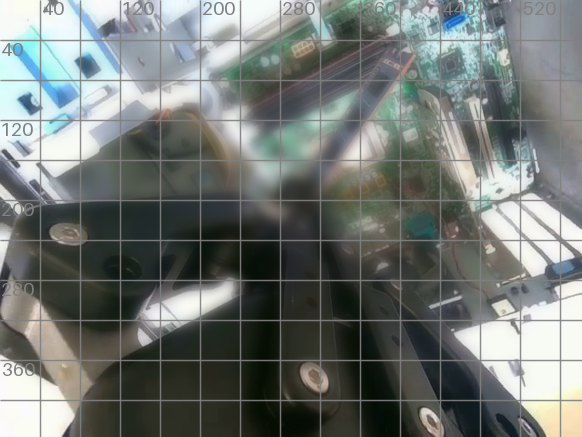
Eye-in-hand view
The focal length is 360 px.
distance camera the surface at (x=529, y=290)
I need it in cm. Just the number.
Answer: 27.6
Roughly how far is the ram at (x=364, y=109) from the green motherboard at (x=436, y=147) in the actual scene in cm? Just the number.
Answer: 19.4
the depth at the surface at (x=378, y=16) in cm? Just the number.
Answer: 30.5
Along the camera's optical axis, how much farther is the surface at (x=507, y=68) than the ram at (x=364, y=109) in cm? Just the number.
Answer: 17.2
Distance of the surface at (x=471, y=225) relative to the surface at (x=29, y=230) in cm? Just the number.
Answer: 34.9
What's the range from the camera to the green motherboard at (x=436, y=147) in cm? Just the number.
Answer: 31.4
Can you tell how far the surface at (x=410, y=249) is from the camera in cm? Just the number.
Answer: 34.3
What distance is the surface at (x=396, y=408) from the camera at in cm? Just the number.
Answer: 6.4
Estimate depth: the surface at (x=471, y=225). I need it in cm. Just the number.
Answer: 33.7
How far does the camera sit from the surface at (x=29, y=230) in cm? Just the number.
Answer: 6.5
